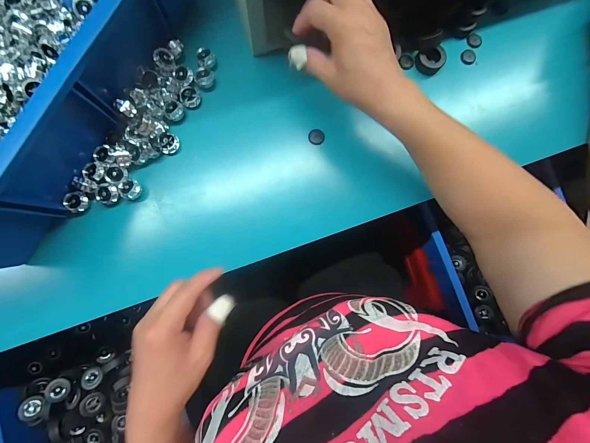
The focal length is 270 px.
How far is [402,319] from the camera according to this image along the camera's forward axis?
9.82 inches

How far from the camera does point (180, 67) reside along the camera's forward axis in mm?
350

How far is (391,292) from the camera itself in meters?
0.52

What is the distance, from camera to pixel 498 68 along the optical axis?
40.3cm

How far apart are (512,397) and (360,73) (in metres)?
0.27

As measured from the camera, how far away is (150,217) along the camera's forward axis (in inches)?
15.83

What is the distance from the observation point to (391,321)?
24.7cm

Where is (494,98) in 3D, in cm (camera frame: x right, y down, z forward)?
(28.8, -17.6, 39.7)

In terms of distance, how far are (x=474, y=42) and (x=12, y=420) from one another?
0.96 m

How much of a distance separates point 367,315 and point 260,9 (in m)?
0.41

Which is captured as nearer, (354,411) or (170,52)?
(354,411)

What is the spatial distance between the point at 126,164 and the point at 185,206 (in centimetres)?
9.7

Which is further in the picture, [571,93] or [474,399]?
[571,93]

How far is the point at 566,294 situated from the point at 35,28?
566mm

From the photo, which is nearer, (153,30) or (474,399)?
(474,399)

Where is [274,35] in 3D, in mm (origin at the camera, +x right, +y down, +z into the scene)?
(-28, -253, 376)

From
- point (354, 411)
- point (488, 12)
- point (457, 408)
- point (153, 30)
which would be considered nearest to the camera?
point (457, 408)

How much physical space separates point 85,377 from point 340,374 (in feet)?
1.71

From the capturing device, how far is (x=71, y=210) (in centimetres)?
32.0

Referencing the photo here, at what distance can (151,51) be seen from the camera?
328 mm

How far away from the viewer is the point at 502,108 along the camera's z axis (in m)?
0.40

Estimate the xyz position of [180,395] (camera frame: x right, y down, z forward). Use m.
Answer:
(-0.101, 0.153, 0.242)

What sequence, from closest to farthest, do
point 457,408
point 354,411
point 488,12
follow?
point 457,408 → point 354,411 → point 488,12
